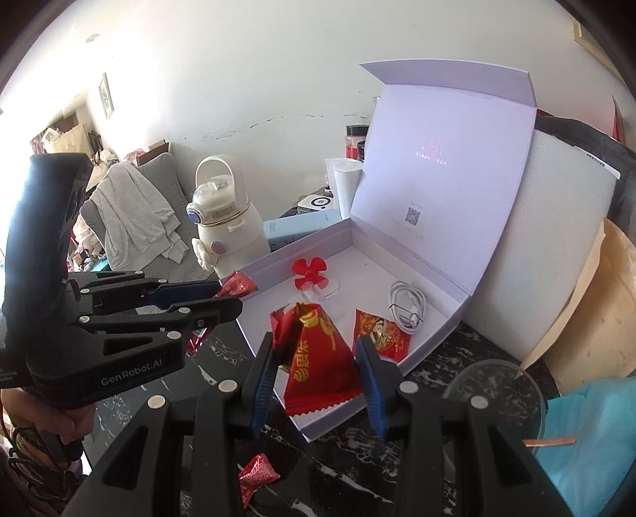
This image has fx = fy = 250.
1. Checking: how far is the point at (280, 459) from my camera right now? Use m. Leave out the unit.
0.191
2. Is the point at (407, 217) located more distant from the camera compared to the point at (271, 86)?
no
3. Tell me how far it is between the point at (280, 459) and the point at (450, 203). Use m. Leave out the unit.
0.324
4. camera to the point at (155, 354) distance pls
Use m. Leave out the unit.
0.088
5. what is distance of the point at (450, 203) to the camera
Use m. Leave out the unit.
0.236
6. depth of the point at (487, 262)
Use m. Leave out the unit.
0.211
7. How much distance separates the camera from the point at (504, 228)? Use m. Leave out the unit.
0.190
